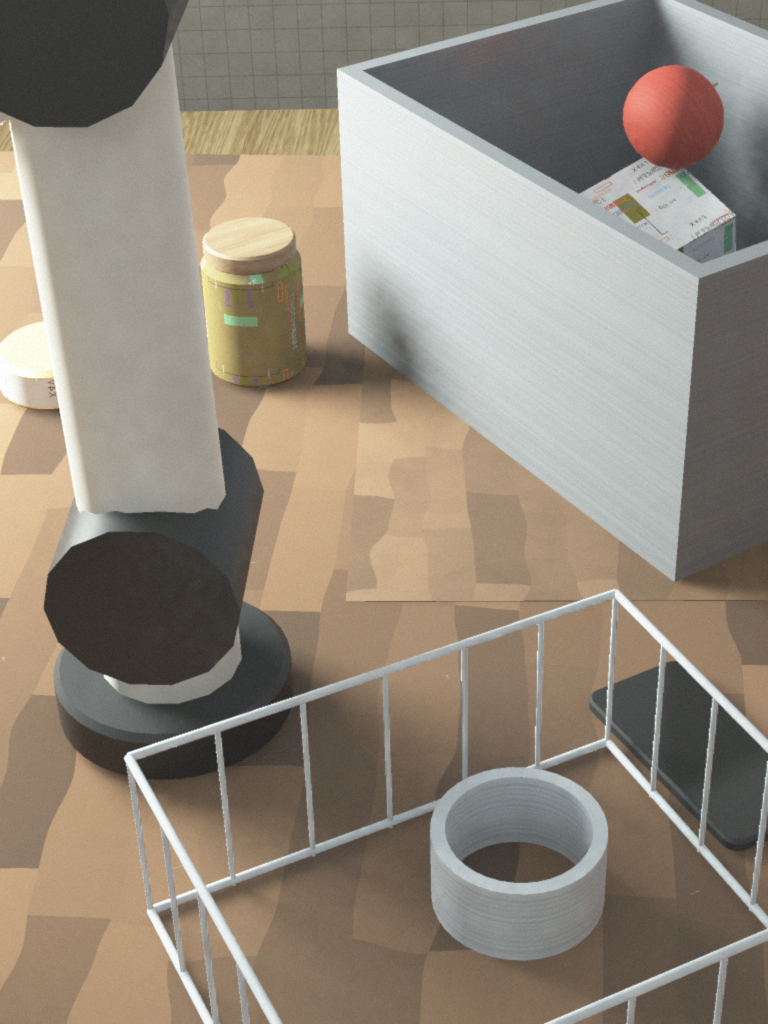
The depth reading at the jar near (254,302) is 135 cm.
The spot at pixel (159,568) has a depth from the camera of 97 cm.
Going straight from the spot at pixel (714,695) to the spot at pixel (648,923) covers 13 cm.
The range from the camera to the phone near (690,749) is 104 cm.
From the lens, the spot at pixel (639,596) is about 117 cm away.
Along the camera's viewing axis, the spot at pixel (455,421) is 135 cm out.
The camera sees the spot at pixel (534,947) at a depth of 92 cm.
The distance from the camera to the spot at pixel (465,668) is 97 cm.
